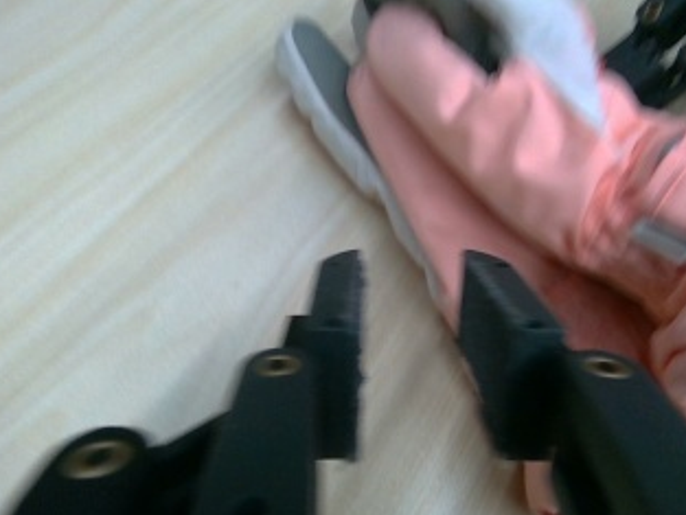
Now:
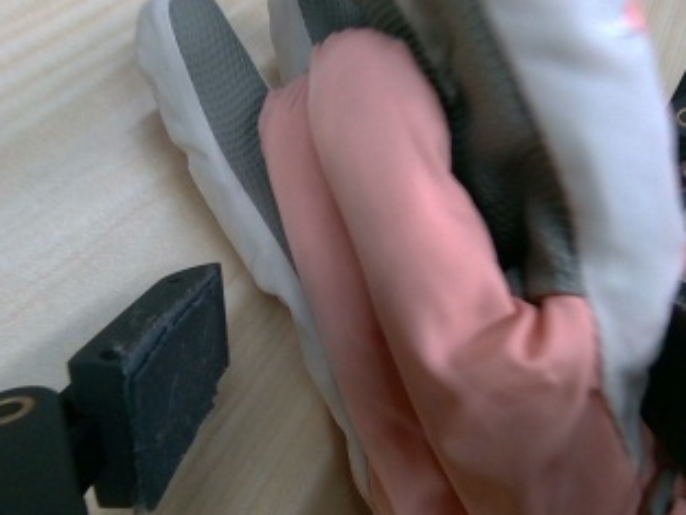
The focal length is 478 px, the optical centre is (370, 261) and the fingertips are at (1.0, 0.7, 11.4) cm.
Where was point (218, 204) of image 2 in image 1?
[330, 145]
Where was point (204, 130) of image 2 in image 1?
[320, 100]
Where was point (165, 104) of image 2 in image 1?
[296, 91]
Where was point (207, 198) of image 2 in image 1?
[324, 143]
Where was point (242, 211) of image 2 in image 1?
[345, 142]
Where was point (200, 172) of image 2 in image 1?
[319, 127]
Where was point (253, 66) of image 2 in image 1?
[345, 58]
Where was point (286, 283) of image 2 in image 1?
[376, 179]
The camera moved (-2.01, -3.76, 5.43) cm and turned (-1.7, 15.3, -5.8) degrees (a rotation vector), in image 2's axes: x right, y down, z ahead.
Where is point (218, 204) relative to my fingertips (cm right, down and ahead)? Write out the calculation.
Match in image 1: (330, 145)
Lens distortion: small
Without the rotation = (330, 145) rotated by (1.7, -15.3, 5.8) degrees = (208, 112)
Parallax in y = 112 - 204 = -92 px
Pixels from centre = 112 - 261 = -149 px
Depth = (focal length · move down - pixels from centre · move ahead) / parallax = (478 · (-3.76) - (-149) · 5.43) / (-92) = (-1797.28 - (-809.07)) / (-92) = -988.21 / (-92) = 10.7 cm
Right of the camera = (x - centre x) · depth / focal length = (218 - 370) · 10.7 / 478 = -3.4 cm
Down from the camera = (y - centre y) · depth / focal length = (204 - 261) · 10.7 / 478 = -1.3 cm
Offset = (right, down, depth) - fingertips = (-3.4, -1.3, 10.7) - (1.0, 0.7, 11.4) = (-4.4, -2.0, -0.7) cm
Would the fingertips close on that exact spot? no
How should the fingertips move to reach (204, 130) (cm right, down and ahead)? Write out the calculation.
Match in image 1: (320, 100)
Lens distortion: small
Without the rotation = (320, 100) rotated by (1.7, -15.3, 5.8) degrees = (202, 62)
Parallax in y = 62 - 130 = -68 px
Pixels from centre = 62 - 261 = -199 px
Depth = (focal length · move down - pixels from centre · move ahead) / parallax = (478 · (-3.76) - (-199) · 5.43) / (-68) = (-1797.28 - (-1080.57)) / (-68) = -716.71 / (-68) = 10.5 cm
Right of the camera = (x - centre x) · depth / focal length = (204 - 370) · 10.5 / 478 = -3.6 cm
Down from the camera = (y - centre y) · depth / focal length = (130 - 261) · 10.5 / 478 = -2.9 cm
Offset = (right, down, depth) - fingertips = (-3.6, -2.9, 10.5) - (1.0, 0.7, 11.4) = (-4.6, -3.6, -0.9) cm
Would the fingertips close on that exact spot? no
